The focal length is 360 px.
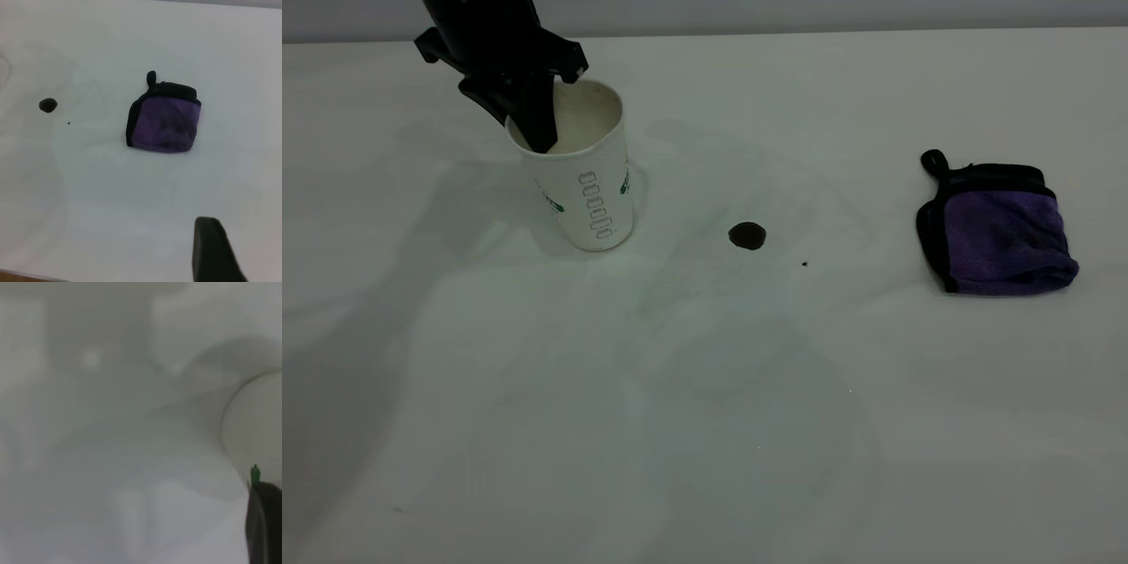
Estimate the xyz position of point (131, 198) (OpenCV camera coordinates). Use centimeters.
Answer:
(-1.3, 8.2, 50.9)

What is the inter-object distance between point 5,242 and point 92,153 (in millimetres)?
176

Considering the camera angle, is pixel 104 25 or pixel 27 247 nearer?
pixel 27 247

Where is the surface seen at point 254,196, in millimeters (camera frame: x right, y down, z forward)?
(158, 77, 511)

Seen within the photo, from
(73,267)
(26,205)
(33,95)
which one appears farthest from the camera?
(33,95)

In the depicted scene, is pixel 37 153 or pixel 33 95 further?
pixel 33 95

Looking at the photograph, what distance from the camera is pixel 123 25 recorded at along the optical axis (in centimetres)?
71.3

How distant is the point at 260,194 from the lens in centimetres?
51.2

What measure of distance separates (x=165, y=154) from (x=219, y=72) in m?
0.20

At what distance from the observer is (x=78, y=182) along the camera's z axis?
52.4cm

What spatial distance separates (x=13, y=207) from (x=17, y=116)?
166 millimetres

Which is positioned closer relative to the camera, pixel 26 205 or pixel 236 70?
pixel 26 205

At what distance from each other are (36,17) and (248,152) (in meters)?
0.50

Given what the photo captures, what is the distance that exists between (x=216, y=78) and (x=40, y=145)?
1.053ft

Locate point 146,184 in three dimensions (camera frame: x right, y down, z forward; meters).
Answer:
(0.008, 0.063, 0.522)

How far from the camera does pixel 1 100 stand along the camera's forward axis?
24.13 inches

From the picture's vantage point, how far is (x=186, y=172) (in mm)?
532

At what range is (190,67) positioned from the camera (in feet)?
2.13

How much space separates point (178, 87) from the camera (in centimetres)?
59.5

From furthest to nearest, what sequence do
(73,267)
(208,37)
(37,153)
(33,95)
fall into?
(208,37)
(33,95)
(37,153)
(73,267)

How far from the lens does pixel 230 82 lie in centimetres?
62.7

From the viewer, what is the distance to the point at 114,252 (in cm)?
46.7

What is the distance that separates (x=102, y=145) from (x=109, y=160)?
0.03 metres
